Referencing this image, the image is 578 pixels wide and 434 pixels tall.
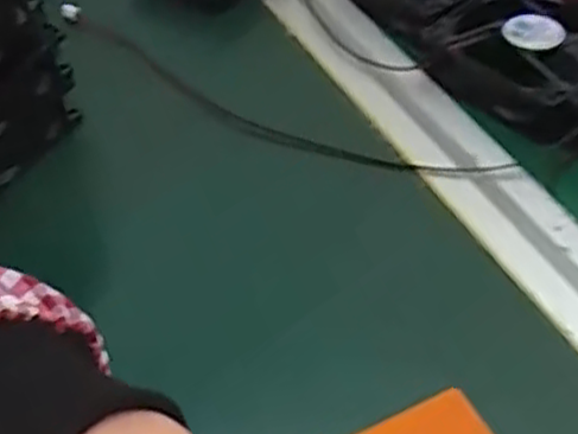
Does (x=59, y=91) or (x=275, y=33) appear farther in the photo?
(x=275, y=33)

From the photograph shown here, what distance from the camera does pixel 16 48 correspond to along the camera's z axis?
0.37 meters

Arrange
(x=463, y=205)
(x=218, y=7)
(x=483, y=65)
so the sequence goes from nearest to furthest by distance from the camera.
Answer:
(x=463, y=205) < (x=483, y=65) < (x=218, y=7)

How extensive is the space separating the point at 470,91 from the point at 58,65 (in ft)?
0.67

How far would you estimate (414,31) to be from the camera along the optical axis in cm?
43.2

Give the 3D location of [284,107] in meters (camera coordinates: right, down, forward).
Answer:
(-0.004, -0.075, 0.562)

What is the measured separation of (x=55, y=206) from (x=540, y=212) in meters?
0.24

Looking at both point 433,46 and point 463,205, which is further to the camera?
point 433,46

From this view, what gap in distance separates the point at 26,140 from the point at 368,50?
0.20 metres

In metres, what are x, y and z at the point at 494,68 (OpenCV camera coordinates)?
(0.101, -0.074, 0.418)

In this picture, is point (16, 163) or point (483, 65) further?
point (483, 65)

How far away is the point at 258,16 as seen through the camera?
19.57 inches

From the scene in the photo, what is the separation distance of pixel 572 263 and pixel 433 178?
0.233ft

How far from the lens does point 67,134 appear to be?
406 millimetres

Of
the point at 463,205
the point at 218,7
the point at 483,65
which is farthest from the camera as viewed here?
the point at 218,7

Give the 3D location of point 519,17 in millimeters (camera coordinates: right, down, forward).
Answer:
(116, -101, 427)

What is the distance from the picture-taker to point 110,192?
1.510 ft

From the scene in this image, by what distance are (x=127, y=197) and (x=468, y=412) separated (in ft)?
0.84

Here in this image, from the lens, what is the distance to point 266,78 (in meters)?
0.54

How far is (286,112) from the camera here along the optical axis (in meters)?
0.56

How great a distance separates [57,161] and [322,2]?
175 mm

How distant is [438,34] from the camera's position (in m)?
0.42

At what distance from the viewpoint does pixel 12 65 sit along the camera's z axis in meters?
0.36
